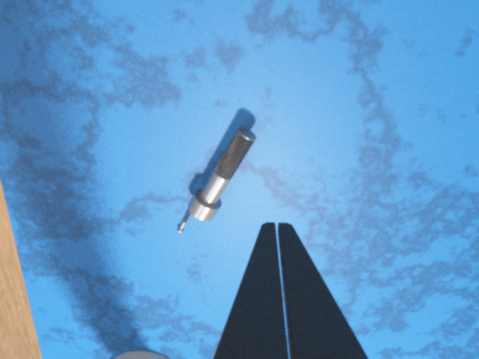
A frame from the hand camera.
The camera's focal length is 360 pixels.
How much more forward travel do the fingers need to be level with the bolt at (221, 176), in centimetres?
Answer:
About 14.2 centimetres.
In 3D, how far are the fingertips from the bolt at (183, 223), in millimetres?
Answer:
About 215 millimetres.
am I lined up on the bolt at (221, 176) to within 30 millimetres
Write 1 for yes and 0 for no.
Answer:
0
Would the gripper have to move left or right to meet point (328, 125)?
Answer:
Right.
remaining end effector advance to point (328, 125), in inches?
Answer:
About 6.3 inches.
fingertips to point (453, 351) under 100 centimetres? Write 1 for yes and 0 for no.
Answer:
1
